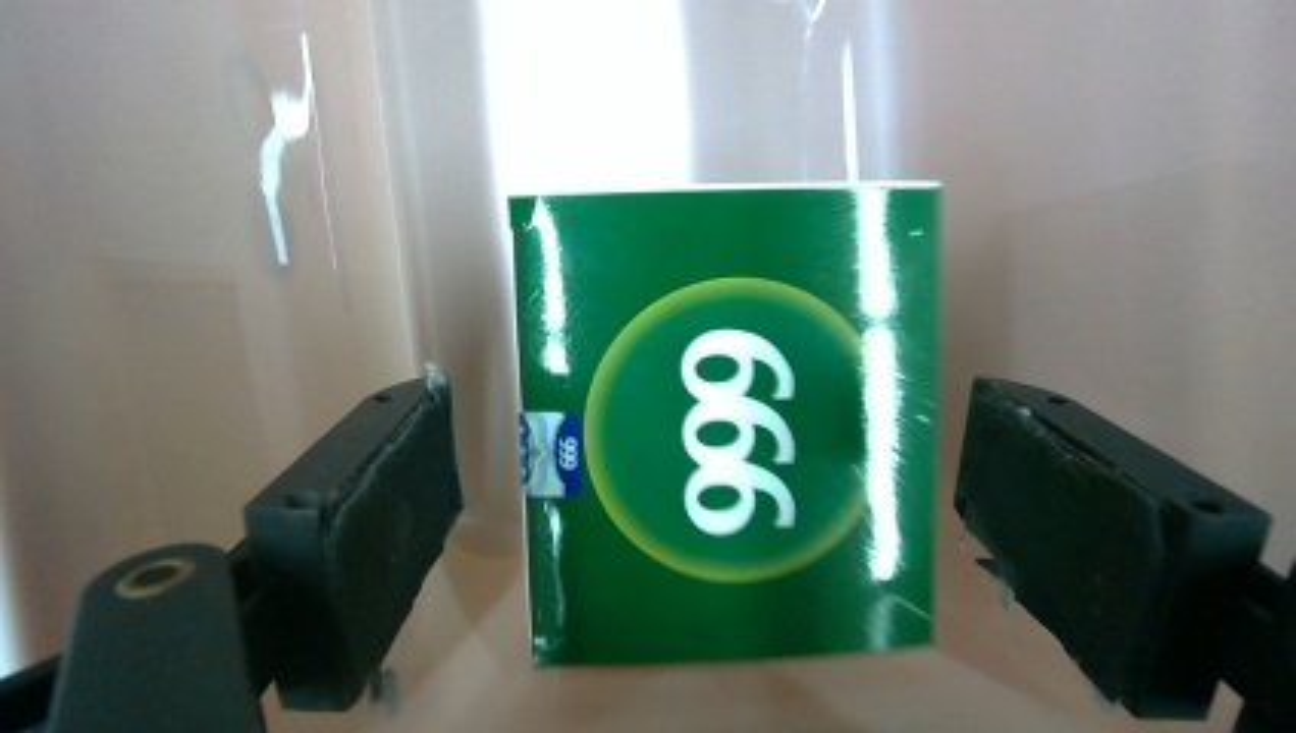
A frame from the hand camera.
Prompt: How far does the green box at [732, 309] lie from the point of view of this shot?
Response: 11.8 centimeters

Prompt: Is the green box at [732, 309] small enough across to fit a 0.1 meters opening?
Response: yes

